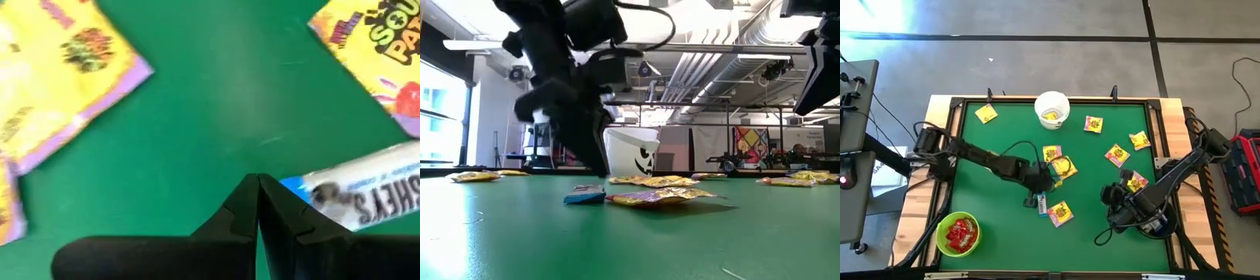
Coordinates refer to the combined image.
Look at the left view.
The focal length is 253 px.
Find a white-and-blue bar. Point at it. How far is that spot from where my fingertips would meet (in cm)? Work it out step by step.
Where the fingertips would meet: at (260, 186), depth ≈ 11.0 cm
White-and-blue bar: at (390, 187), depth ≈ 12.0 cm
Ahead = object depth - fingertip depth = 12.0 - 11.0 = 1.0 cm
Right of the fingertips ≈ 6.4 cm
Down from the fingertips ≈ 0.2 cm
Total distance = √(ahead² + right² + down²) = √(1.0² + 6.4² + 0.2²) = 6.5 cm
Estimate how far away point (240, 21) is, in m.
0.135
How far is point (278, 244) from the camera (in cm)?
7.4
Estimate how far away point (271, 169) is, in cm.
12.4
